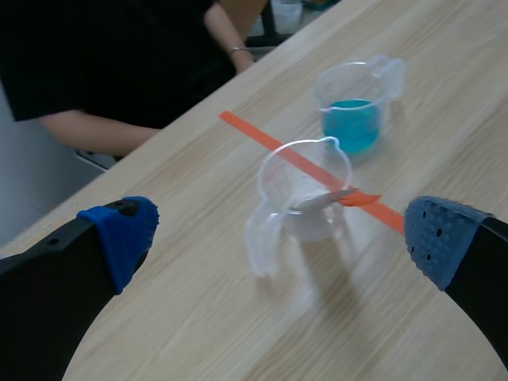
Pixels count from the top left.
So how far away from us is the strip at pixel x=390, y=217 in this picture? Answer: 36.0cm
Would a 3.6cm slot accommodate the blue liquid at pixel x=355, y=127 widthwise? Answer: No
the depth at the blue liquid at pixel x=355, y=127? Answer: 38.5cm
